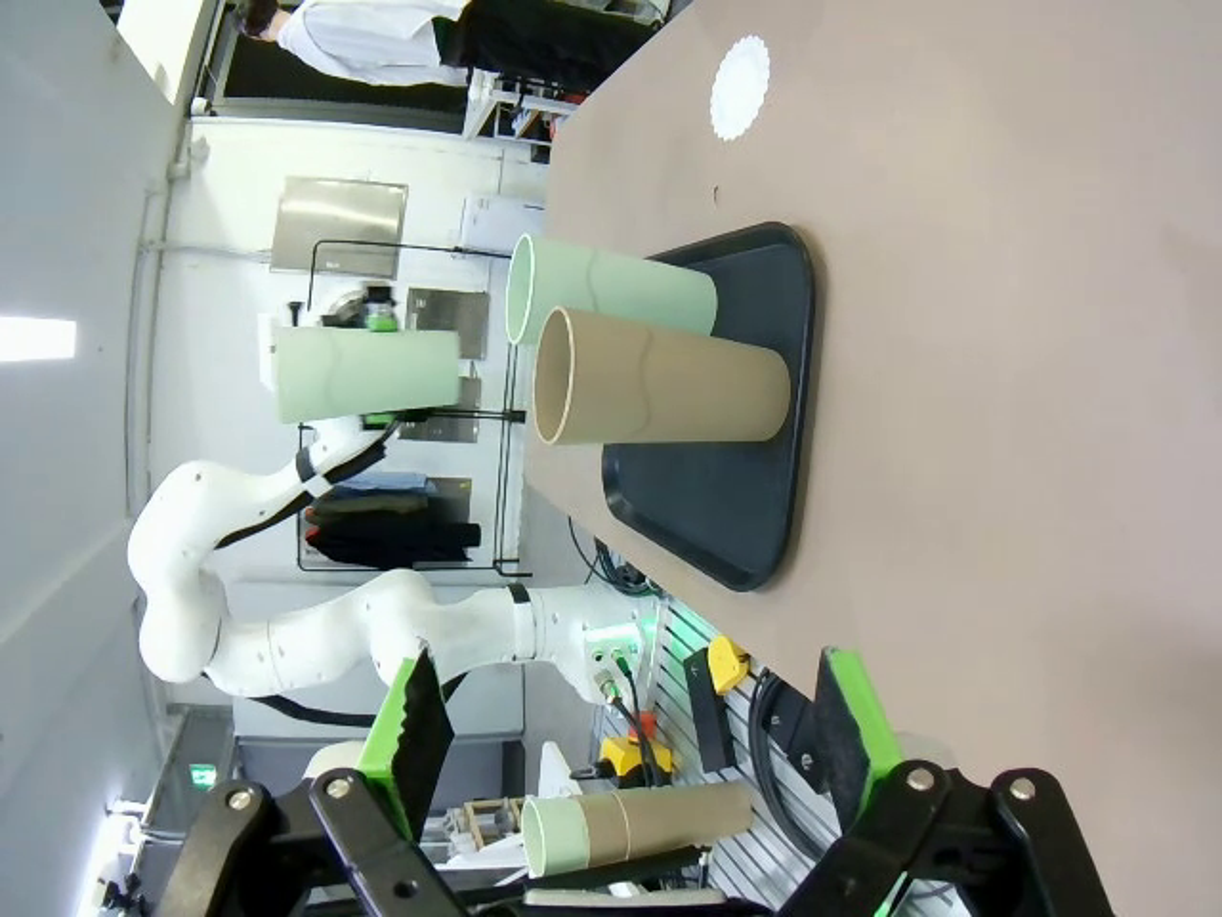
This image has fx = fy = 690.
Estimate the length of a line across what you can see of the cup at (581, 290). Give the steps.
Physical span ≈ 16.9 cm
Edges: (506, 290), (715, 290)
Span in the image = 715 − 506 = 209 px
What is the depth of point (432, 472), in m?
4.238
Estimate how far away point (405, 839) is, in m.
0.090
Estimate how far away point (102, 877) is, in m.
2.343
